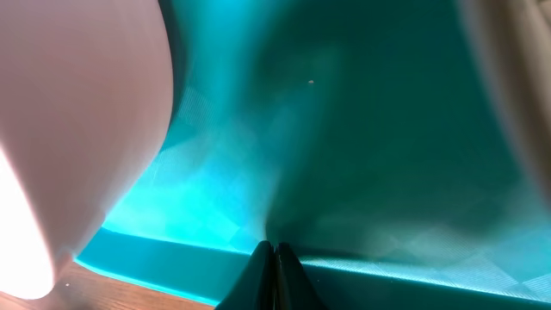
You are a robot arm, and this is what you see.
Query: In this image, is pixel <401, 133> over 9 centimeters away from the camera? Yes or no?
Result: No.
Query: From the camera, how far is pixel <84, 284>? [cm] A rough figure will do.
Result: Approximately 21 centimeters.
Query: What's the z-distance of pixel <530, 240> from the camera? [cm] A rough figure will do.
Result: Approximately 7 centimeters.
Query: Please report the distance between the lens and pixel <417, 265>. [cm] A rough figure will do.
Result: Approximately 8 centimeters.
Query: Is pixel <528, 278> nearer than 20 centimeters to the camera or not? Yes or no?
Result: Yes.
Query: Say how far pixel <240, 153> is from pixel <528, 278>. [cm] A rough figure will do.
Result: Approximately 9 centimeters.
